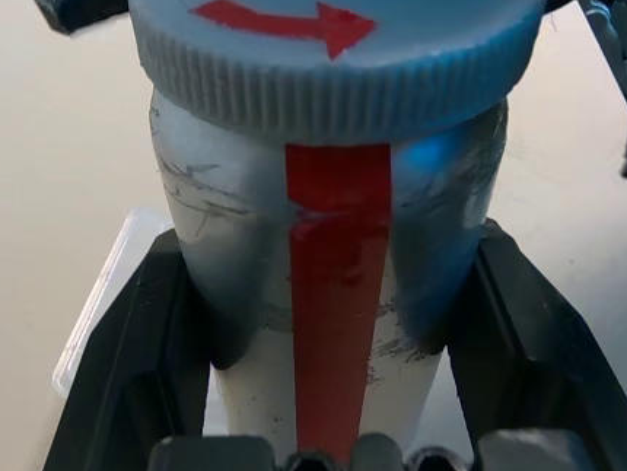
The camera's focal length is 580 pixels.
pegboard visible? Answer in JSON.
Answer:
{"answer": false}
Estimate how far point <621, 315> lies from the bottle at <325, 222> in the physical scene. Measure in millimetres. A rough figure will do. Answer in JSON.
Answer:
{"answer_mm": 238}
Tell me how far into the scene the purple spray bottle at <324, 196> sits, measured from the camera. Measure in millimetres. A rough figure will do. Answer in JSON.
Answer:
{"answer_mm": null}
Point <3, 164> or point <513, 28>: which one is farther away from the camera? Answer in JSON.
Answer:
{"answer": "point <3, 164>"}
